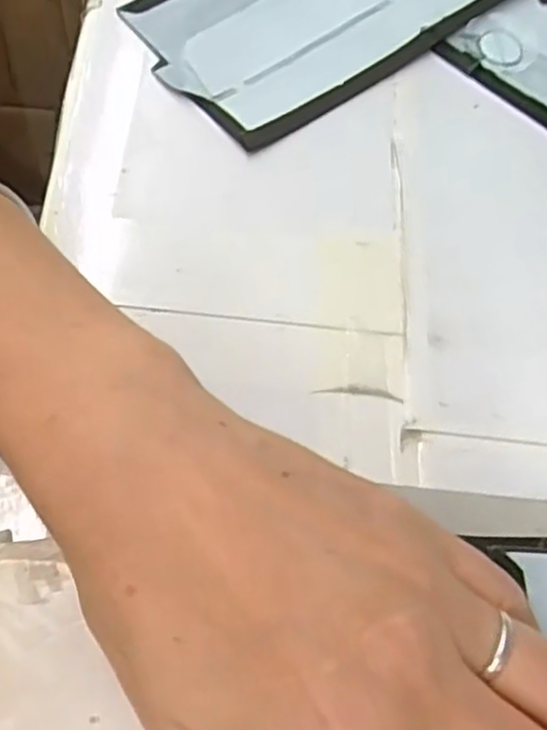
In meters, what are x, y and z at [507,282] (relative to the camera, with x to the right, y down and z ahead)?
(0.095, -0.034, 0.306)

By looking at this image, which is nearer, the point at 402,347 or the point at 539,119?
the point at 402,347

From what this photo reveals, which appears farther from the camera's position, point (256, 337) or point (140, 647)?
point (256, 337)

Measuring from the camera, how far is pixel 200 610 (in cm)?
16.2

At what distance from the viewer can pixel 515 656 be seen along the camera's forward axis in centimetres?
17.2

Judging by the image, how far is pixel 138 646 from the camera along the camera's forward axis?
161mm

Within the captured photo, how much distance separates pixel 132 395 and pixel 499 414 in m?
0.158

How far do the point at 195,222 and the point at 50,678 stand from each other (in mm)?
180

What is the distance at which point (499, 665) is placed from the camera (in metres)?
0.172

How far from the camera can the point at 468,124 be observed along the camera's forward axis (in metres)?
0.337

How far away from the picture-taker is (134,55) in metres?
0.330

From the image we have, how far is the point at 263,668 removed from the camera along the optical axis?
15.7 centimetres

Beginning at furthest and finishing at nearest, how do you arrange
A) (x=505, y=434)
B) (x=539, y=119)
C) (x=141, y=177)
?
(x=539, y=119) → (x=141, y=177) → (x=505, y=434)

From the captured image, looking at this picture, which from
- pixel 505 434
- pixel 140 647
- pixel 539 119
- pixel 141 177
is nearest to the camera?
pixel 140 647

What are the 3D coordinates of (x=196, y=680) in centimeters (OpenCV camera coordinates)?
(-1.7, 6.9, 15.7)

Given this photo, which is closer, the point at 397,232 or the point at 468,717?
the point at 468,717

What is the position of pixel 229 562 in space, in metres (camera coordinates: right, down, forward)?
(-0.010, 0.044, 0.163)

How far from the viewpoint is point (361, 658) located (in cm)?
15.9

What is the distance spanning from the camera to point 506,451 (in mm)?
276

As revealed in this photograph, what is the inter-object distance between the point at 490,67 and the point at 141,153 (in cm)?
17.3

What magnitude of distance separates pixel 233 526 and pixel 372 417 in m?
0.119

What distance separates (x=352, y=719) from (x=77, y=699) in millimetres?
85

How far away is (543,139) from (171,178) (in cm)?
17.2
